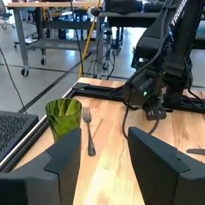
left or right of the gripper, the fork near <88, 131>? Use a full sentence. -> The side of the gripper that the fork near <88, 131> is on is the left.
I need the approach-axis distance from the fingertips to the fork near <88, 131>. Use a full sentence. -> Along where the gripper points, the separation between its tips and the fork near <88, 131> is 393 millimetres.
